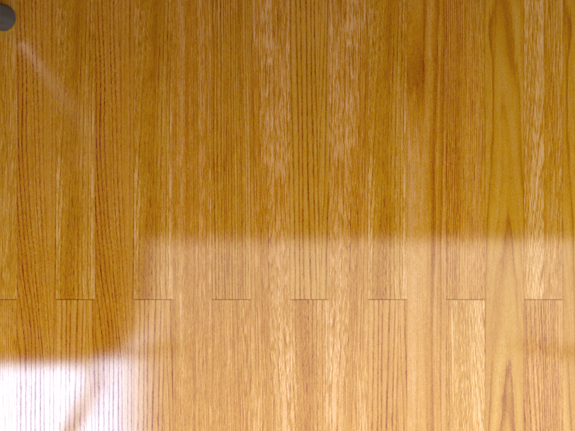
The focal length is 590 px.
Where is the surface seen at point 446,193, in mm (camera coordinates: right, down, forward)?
(106, -15, 391)

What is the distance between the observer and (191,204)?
39 cm

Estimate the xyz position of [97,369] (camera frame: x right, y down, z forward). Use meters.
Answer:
(-0.13, 0.10, 0.39)

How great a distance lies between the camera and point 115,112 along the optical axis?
1.31 feet

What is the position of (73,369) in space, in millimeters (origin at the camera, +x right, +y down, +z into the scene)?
(-142, 103, 395)

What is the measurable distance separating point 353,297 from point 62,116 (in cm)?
23

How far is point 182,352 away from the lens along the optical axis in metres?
0.39

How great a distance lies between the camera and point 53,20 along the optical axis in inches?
15.8

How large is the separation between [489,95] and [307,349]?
209 millimetres

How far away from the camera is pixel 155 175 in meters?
0.40

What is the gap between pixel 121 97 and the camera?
40 cm

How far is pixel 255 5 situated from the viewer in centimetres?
40

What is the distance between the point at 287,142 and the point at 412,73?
0.31 ft

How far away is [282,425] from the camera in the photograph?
0.39 metres

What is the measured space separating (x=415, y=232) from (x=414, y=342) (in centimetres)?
7

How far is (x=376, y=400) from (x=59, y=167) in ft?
0.86

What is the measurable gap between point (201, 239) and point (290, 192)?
0.22ft

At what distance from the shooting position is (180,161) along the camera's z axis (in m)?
0.40
